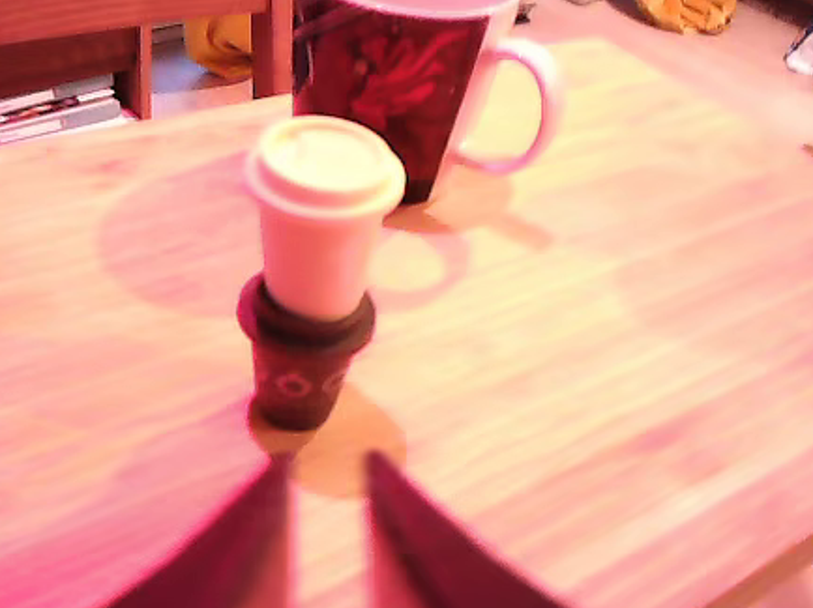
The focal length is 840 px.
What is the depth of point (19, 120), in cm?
134.0
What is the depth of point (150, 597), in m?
0.09
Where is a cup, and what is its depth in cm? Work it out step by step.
Location: (405, 14)
Edge pixels: (295, 66), (555, 66)
Apparent size = 555 - 295 = 260 px
True size ≈ 9.1 cm
Distance = focal length * true size / apparent size = 840 * 9.1 / 260 = 29.4 cm
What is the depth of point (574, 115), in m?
0.40
